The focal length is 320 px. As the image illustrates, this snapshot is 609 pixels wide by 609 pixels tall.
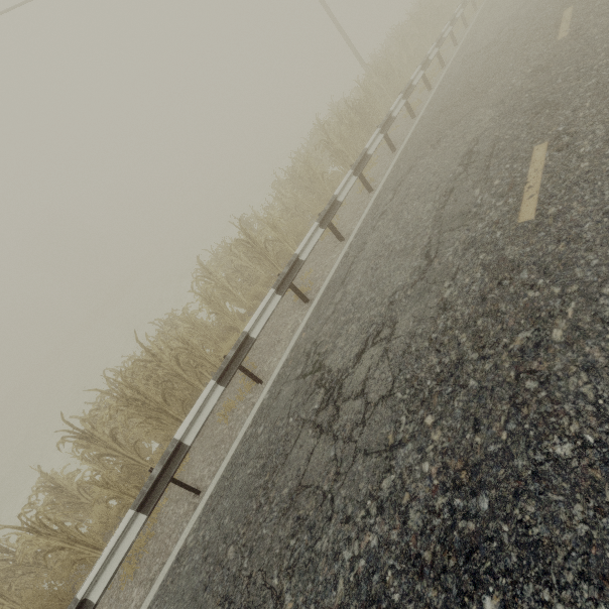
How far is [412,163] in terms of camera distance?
780 centimetres

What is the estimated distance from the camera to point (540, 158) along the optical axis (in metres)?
4.62

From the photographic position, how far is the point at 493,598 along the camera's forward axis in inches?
78.9

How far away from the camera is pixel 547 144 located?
4731 mm

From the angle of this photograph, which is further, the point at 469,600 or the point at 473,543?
the point at 473,543

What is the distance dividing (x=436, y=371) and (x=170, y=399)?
5.45 m

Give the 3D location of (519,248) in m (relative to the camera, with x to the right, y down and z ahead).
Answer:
(2.50, -0.65, 3.78)

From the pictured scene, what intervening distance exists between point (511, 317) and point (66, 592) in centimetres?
820

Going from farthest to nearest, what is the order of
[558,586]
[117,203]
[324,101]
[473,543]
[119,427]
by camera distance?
[117,203] → [324,101] → [119,427] → [473,543] → [558,586]

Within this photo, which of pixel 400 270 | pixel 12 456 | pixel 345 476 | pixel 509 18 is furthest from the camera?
pixel 12 456

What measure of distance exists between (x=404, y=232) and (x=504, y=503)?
4.49m

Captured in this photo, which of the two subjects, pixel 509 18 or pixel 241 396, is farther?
pixel 509 18

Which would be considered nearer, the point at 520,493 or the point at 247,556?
the point at 520,493

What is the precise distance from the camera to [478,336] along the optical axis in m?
3.36

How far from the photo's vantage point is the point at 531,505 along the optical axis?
219 centimetres

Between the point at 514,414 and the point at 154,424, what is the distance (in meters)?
5.89

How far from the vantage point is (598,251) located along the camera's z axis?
3124 mm

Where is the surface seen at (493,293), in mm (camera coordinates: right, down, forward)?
(2096, -113, 3591)

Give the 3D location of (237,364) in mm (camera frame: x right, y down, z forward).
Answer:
(-1160, 1042, 5540)

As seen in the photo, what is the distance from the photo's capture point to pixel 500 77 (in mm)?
7613

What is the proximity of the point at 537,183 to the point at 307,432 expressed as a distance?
4472mm

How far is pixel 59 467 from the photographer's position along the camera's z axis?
1375cm
